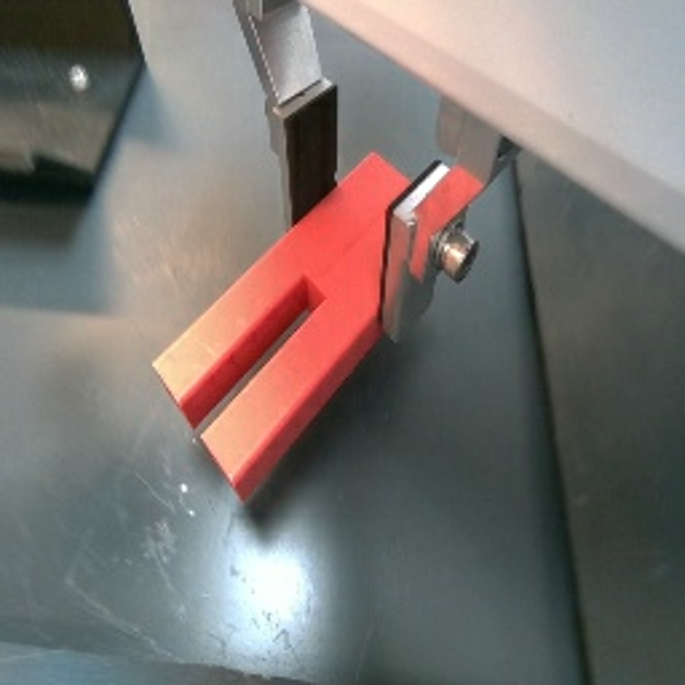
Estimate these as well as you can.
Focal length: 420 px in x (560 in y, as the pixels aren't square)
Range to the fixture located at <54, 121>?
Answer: 8.4 inches
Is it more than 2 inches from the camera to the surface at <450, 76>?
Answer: yes
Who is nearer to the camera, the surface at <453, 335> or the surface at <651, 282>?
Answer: the surface at <651, 282>
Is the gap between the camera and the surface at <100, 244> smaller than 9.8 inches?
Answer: yes
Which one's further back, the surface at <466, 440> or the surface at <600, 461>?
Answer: the surface at <466, 440>
